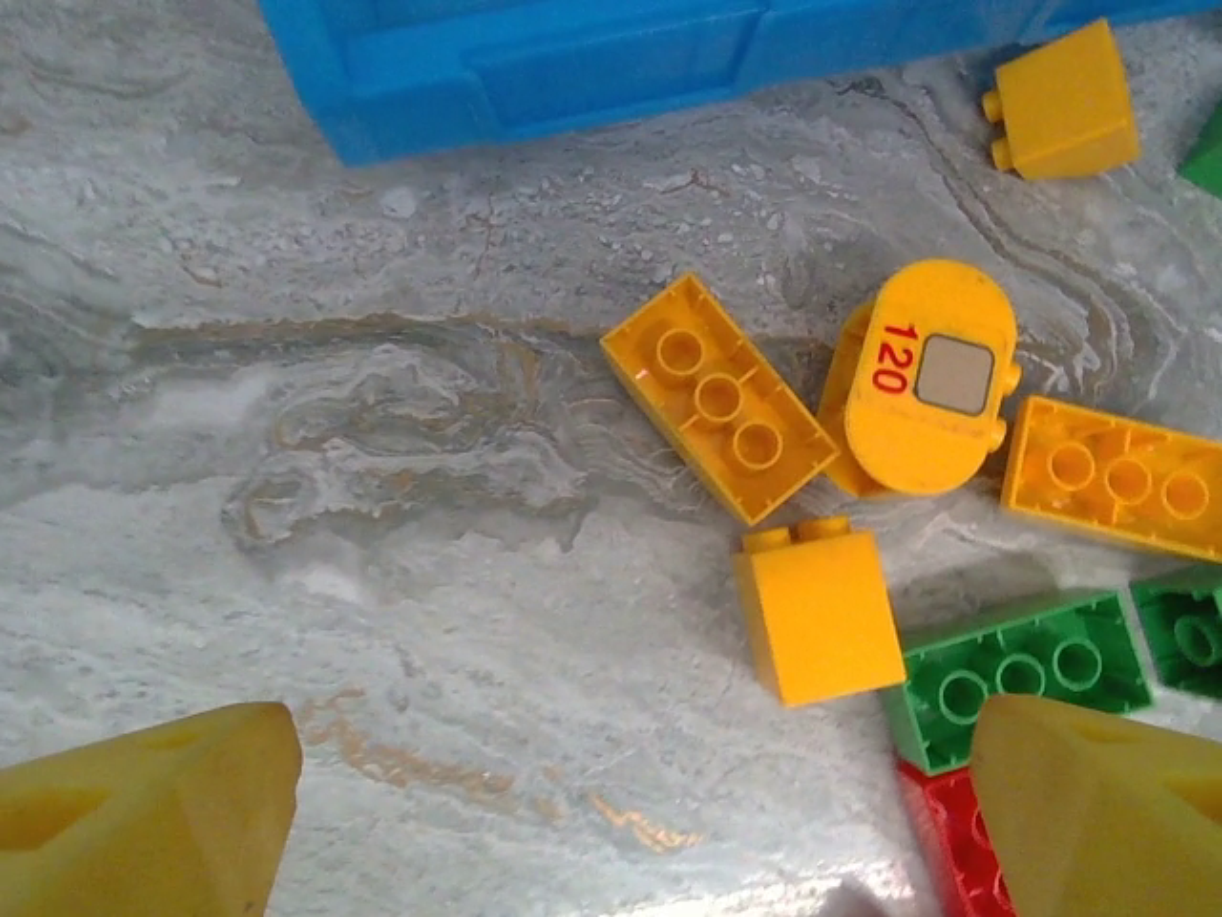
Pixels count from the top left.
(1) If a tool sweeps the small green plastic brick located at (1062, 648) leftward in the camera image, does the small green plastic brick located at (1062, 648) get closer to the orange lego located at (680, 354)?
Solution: yes
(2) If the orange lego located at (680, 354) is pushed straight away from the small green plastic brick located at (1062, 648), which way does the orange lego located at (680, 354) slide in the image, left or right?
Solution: left
